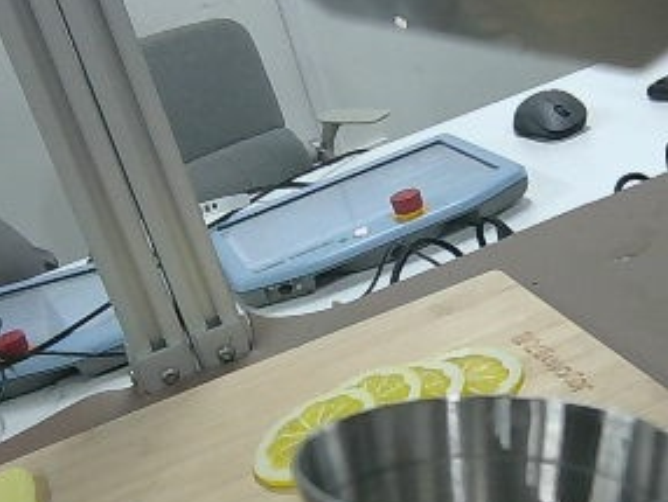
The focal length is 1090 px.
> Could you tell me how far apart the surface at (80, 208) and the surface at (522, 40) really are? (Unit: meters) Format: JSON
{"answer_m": 0.376}
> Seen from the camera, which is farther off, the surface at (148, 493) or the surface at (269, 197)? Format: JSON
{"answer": "surface at (269, 197)"}
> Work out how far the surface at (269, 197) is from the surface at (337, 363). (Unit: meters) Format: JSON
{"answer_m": 0.693}
